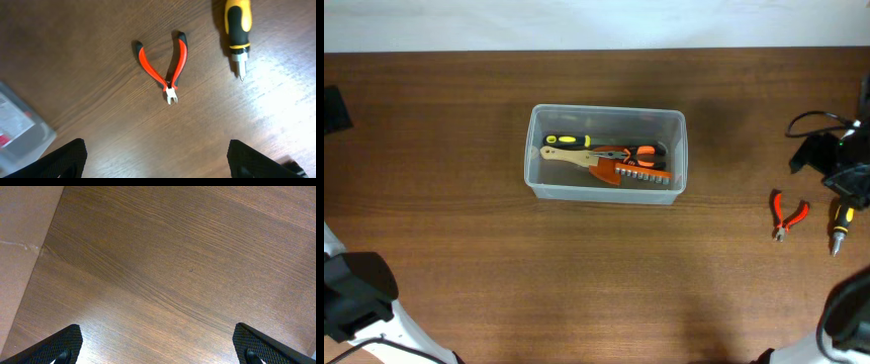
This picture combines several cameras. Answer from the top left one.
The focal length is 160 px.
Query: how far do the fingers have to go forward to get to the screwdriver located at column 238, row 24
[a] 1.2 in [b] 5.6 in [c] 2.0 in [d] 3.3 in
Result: b
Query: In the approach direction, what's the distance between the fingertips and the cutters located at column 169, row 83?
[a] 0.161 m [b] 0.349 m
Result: a
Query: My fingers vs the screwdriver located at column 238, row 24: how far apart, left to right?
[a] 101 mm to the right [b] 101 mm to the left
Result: a
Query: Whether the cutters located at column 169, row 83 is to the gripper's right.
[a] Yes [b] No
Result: a
